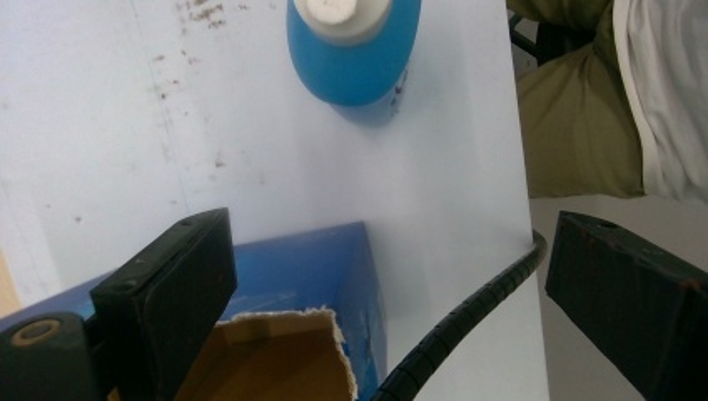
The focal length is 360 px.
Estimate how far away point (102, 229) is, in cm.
34.6
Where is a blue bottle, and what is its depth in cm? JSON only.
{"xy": [349, 54], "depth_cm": 12.7}
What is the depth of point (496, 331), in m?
0.33
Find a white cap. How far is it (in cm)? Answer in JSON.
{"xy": [344, 20], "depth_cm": 10.9}
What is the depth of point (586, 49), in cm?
39.5
